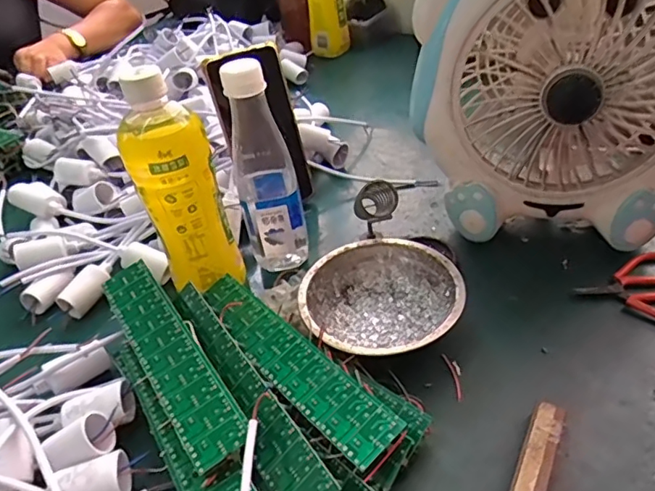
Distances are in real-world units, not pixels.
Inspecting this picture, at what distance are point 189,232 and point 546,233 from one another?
1.090ft

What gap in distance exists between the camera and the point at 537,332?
0.416m

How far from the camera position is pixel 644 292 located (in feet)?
1.387

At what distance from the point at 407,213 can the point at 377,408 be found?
270 millimetres

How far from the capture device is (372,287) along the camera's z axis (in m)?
0.467

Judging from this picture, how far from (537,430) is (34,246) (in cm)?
46.6

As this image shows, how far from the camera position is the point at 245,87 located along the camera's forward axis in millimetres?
415

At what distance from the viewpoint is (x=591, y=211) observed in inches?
18.32

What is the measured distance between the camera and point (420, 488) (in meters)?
0.333

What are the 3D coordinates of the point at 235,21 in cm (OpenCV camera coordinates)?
(-16.0, -39.0, 93.0)

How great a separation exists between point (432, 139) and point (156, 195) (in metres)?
0.243

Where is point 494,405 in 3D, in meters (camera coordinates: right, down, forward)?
(0.118, 0.113, 0.370)

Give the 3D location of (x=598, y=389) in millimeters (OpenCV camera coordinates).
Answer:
(193, 102, 369)

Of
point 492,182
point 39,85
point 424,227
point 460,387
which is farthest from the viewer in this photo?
point 39,85

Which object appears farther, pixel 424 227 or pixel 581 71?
pixel 424 227

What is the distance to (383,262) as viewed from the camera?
0.468m

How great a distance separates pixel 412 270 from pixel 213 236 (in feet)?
0.568

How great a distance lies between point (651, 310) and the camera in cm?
41.0

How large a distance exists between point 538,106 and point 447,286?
162 millimetres

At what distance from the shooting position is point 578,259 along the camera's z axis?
1.513 ft

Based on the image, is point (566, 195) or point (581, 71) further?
point (566, 195)

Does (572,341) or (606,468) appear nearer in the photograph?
(606,468)

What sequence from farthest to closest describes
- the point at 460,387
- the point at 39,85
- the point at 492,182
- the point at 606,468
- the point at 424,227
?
the point at 39,85, the point at 424,227, the point at 492,182, the point at 460,387, the point at 606,468
